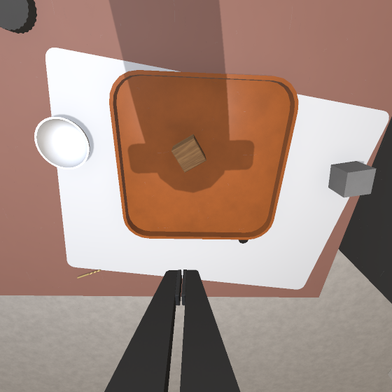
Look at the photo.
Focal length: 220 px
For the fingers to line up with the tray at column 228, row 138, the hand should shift 61 millimeters to the right.
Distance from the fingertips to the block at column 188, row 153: 243 millimeters.
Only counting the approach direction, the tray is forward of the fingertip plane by 286 millimeters.
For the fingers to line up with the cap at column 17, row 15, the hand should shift 226 millimeters to the left.
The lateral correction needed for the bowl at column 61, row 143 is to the left.
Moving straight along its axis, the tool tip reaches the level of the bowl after 276 millimeters.
